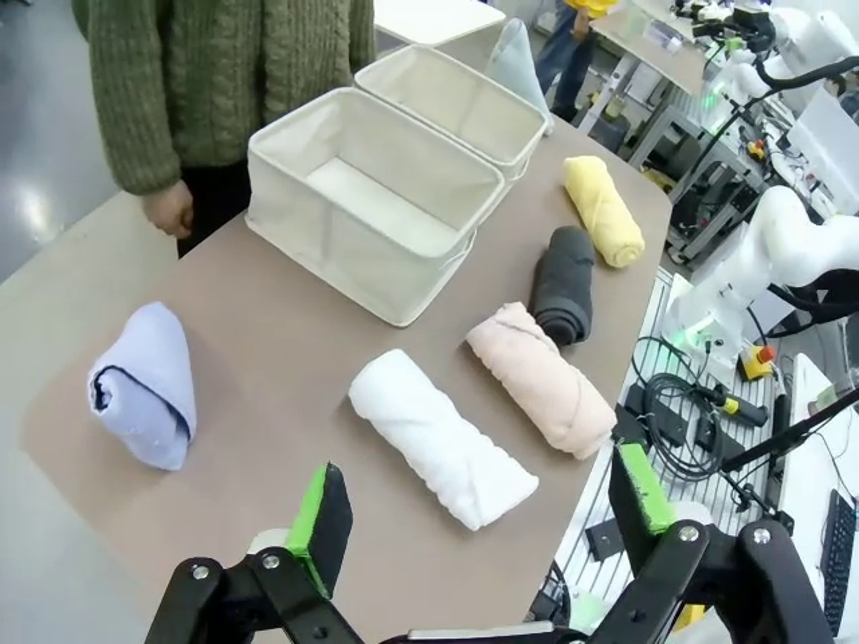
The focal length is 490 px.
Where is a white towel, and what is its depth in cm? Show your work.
Pixel: (473, 475)
Opposite edges: (362, 370), (508, 509)
Size in pixels = √((508 - 362)² + (509 - 370)²) = 202 px
Real size ≈ 20.7 cm
Distance from the camera = focal length × real size / size in pixels = 490 × 20.7 / 202 = 50.2 cm
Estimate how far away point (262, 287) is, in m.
0.591
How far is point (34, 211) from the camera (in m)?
1.480
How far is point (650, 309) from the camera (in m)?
1.022
